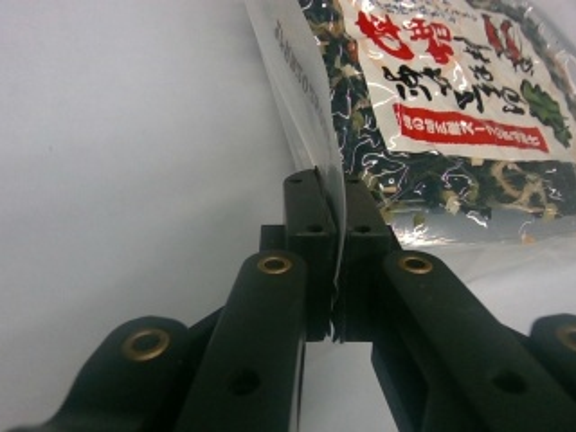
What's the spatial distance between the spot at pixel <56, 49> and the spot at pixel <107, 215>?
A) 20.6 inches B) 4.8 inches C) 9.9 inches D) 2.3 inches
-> D
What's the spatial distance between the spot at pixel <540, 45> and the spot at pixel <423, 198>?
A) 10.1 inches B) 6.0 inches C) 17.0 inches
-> B
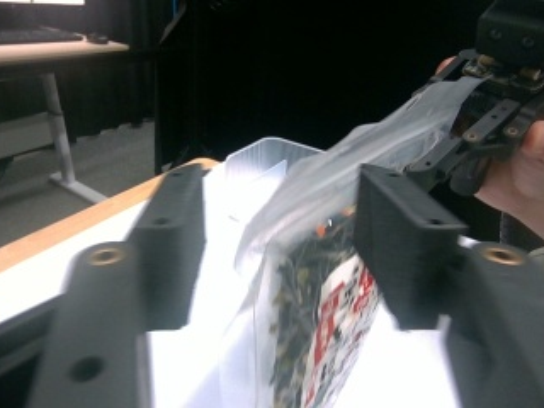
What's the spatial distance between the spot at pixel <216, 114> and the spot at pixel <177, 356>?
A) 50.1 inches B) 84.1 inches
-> A
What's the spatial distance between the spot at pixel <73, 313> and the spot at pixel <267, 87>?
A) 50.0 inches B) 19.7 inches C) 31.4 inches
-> A
